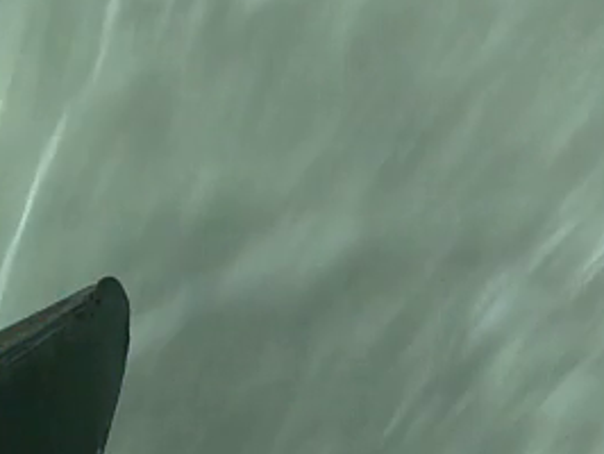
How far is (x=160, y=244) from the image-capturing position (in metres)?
0.262

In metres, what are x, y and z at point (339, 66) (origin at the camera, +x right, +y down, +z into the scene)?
(0.012, -0.050, 0.276)

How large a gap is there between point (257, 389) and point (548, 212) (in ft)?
0.377

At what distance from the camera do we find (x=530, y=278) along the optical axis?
29.8cm

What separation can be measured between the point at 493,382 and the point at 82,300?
0.613 ft

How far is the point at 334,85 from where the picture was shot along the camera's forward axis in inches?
10.85

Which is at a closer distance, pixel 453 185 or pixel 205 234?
pixel 205 234

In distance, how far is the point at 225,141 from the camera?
0.266m

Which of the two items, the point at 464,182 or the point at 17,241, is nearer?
the point at 17,241

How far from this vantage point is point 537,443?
0.301 meters

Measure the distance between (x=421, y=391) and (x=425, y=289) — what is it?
33 mm

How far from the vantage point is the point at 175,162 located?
26.2 cm

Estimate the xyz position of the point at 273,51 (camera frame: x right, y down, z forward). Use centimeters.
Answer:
(-0.8, -5.3, 26.9)

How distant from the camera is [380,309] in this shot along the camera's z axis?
283mm

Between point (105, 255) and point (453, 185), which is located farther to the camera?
point (453, 185)

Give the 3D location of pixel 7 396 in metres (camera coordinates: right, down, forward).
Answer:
(-0.035, 0.020, 0.113)

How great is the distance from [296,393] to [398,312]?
4.1 centimetres

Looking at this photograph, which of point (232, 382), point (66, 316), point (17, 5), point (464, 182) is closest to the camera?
point (66, 316)

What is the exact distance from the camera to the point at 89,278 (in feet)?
0.842

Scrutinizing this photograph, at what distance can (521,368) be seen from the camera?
11.75 inches

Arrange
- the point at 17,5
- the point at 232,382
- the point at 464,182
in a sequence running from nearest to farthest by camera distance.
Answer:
1. the point at 17,5
2. the point at 232,382
3. the point at 464,182

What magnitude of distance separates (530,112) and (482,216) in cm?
4.0

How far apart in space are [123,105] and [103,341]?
0.126m
